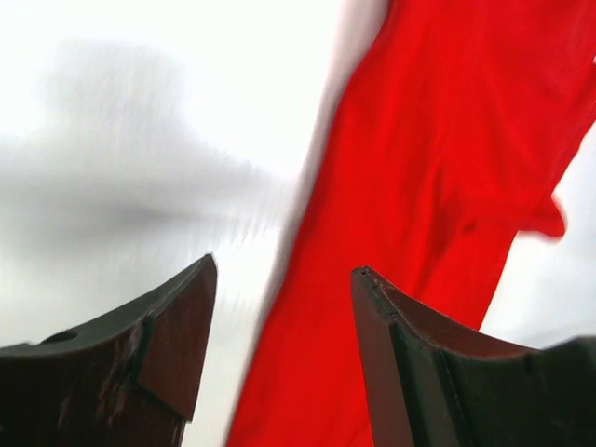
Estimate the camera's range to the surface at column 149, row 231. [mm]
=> about 168 millimeters
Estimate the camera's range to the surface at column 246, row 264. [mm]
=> about 198 millimeters
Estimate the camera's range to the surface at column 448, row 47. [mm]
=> about 208 millimeters
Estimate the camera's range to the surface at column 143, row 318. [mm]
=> about 89 millimeters
